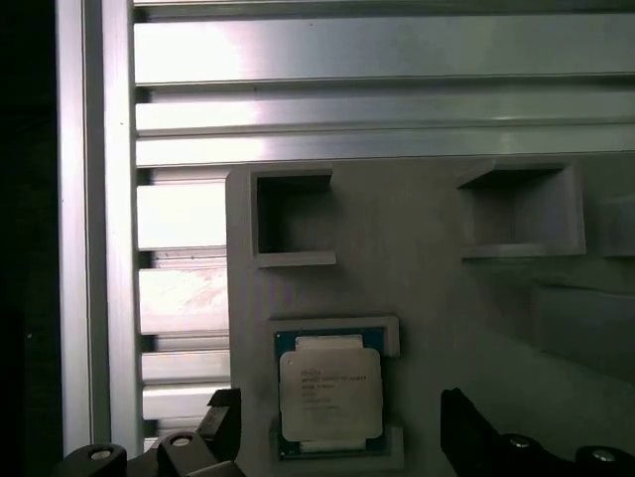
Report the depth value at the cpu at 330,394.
0.165 m
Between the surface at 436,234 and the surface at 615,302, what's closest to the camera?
The surface at 615,302
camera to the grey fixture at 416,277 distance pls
0.183 m
